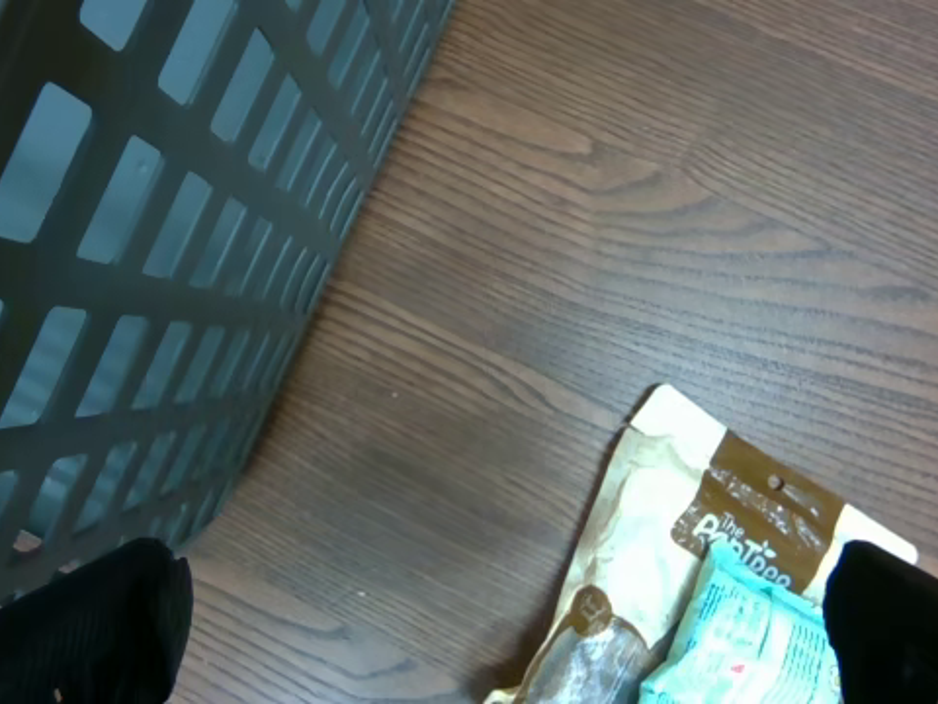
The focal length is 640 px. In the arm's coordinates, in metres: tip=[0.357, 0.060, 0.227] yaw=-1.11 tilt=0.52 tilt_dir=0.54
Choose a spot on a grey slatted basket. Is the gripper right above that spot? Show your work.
Grey slatted basket: pixel (94, 266)
Where the gripper would land: (503, 447)
Error right in the image ≈ -0.083 m
Error up in the image ≈ 0.053 m
Image right, in the arm's axes = (cos(yaw), sin(yaw)) = (cos(-1.11), sin(-1.11)) = (0.445, -0.896)
Image up, in the arm's axes = (-sin(yaw), cos(yaw)) = (0.896, 0.445)
Move = error right * image right + error up * image up = -0.083 * (0.445, -0.896) + 0.053 * (0.896, 0.445) = (0.011, 0.098) m
Target = tip + move = (0.357, 0.060) + (0.011, 0.098) = (0.368, 0.158) m
Length of the move = sqrt(0.011^2 + 0.098^2) = 0.099 m
Lined up (within 0.02 m)? 0.099 >= 0.02, so no
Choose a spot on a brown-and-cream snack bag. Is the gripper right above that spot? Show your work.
Brown-and-cream snack bag: pixel (698, 489)
Where the gripper would land: (503, 447)
Error right in the image ≈ 0.096 m
Error up in the image ≈ -0.019 m
Image right, in the arm's axes = (cos(yaw), sin(yaw)) = (cos(-1.11), sin(-1.11)) = (0.445, -0.896)
Image up, in the arm's axes = (-sin(yaw), cos(yaw)) = (0.896, 0.445)
Move = error right * image right + error up * image up = 0.096 * (0.445, -0.896) + (-0.019) * (0.896, 0.445) = (0.026, -0.094) m
Target = tip + move = (0.357, 0.060) + (0.026, -0.094) = (0.383, -0.034) m
Length of the move = sqrt(0.026^2 + (-0.094)^2) = 0.098 m
Lined up (within 0.02 m)? 0.098 >= 0.02, so no
